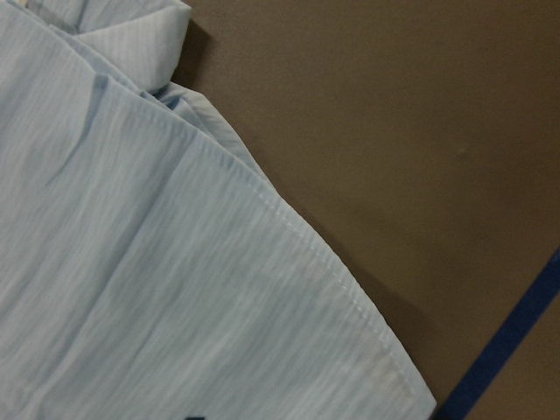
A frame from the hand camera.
what is distance of the spot at (x=42, y=141) to the camera
Measure in meters. Number only. -> 0.213
I want to know how far the spot at (x=440, y=77) is from the spot at (x=5, y=402). Measure in meters. Number only. -> 0.264
If I'm looking through this camera, how far away is the spot at (x=370, y=265) (meters)? Number only. -> 0.180
How much distance separates the camera from the spot at (x=233, y=136) (meters)? Number only. -> 0.197
Compute the depth of the spot at (x=440, y=77) in camera coordinates. Measure in meters. Number only. -> 0.181
distance camera the spot at (x=101, y=314)
Measure in meters. Number only. -> 0.197
How far is the spot at (x=233, y=136) from the spot at (x=42, y=141) (meters)? Number only. -> 0.104
Where along the depth axis is the spot at (x=220, y=370), counting from the camera (meters)? Number only. -> 0.184
